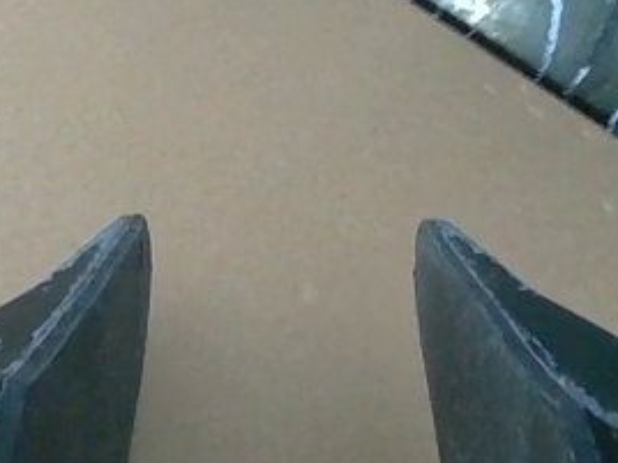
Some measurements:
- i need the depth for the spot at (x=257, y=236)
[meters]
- It's roughly 0.180 m from the lens.
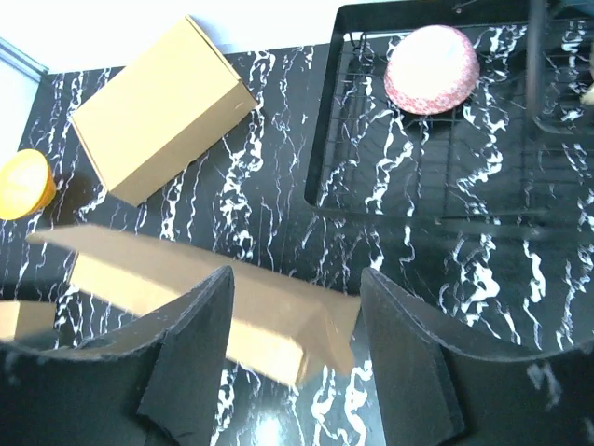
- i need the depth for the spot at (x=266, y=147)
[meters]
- It's roughly 0.552 m from the lens.
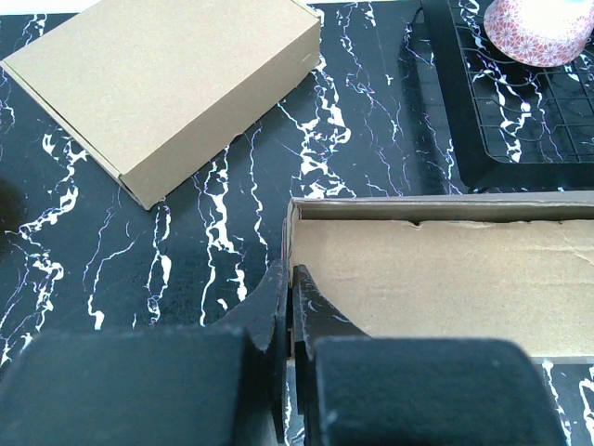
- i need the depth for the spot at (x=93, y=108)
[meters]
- It's roughly 0.322 m from the lens.
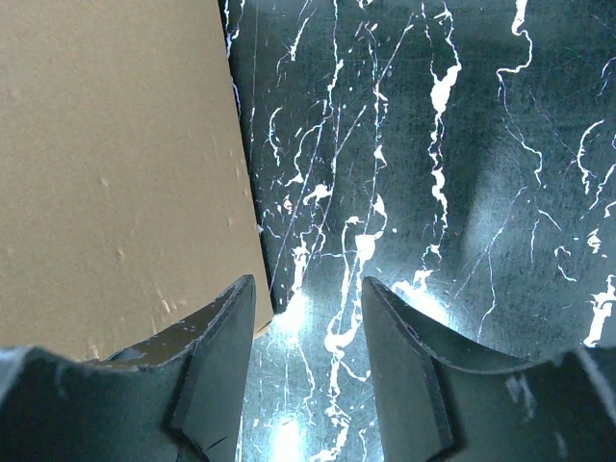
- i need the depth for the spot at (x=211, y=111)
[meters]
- It's roughly 0.238 m from the lens.
